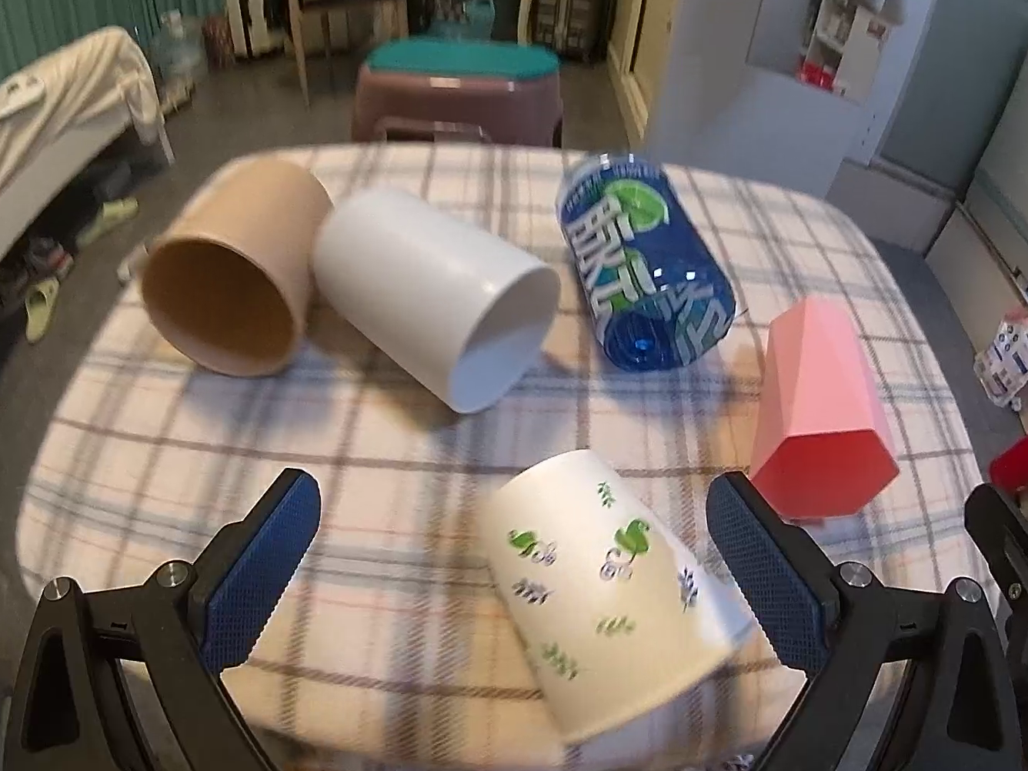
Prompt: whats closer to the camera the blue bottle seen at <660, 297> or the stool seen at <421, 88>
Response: blue bottle

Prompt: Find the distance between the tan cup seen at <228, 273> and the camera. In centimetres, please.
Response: 23.7

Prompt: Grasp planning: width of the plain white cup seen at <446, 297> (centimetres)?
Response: 6.4

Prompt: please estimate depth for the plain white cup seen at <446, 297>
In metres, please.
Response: 0.172

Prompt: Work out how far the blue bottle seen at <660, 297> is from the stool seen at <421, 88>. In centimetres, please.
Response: 58.3

